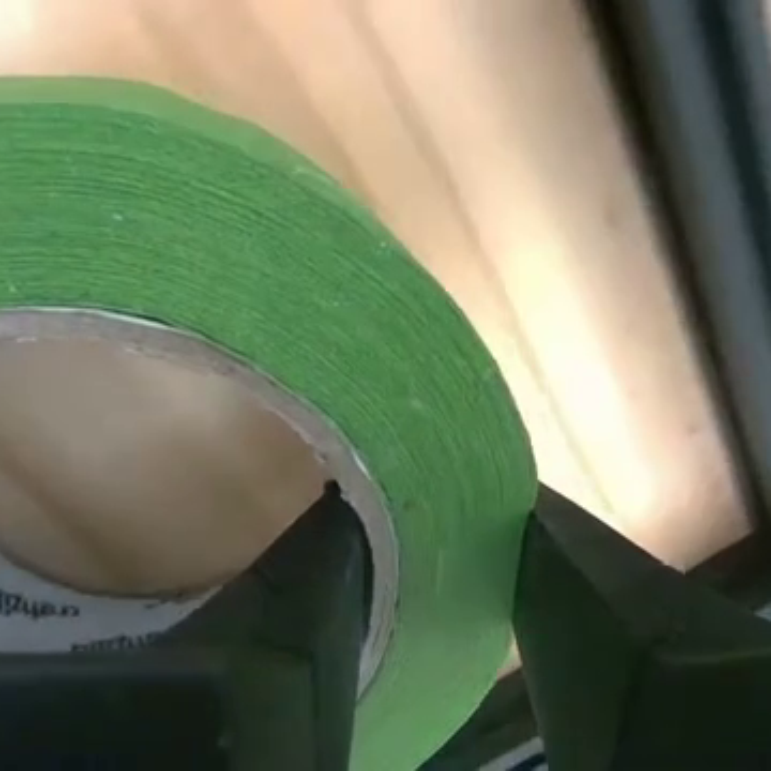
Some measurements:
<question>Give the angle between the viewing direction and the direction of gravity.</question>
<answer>30°</answer>
